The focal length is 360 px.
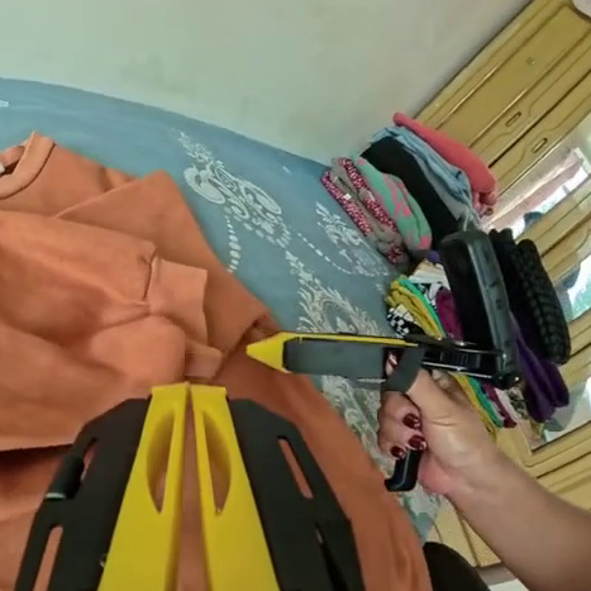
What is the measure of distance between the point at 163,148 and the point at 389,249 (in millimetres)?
959

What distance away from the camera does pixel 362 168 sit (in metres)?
1.520

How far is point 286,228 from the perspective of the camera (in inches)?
37.58

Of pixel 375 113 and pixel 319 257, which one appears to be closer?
pixel 319 257

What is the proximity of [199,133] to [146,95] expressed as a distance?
20.5 centimetres

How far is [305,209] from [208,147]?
1.179 ft

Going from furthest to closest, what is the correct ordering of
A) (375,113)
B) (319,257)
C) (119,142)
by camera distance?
1. (375,113)
2. (319,257)
3. (119,142)

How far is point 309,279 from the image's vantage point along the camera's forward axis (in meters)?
0.832

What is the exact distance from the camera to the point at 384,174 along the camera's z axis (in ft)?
4.850

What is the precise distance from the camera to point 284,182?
4.074 ft

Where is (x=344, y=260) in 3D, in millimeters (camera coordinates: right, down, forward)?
(150, -109, 1114)

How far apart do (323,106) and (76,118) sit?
1141mm

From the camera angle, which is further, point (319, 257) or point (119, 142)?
point (319, 257)

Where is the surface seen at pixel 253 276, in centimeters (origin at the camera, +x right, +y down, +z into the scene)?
(-7.6, -3.6, 67.0)

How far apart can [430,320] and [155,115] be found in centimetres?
94.7

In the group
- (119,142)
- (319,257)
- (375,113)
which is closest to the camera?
(119,142)

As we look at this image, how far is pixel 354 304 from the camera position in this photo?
92.9 centimetres

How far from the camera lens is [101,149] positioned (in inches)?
25.02

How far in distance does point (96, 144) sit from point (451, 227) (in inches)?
48.26

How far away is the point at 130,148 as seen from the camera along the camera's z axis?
712 millimetres

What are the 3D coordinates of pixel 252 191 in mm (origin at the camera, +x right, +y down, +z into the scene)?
(-105, -285, 978)

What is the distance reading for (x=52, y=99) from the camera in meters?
0.670
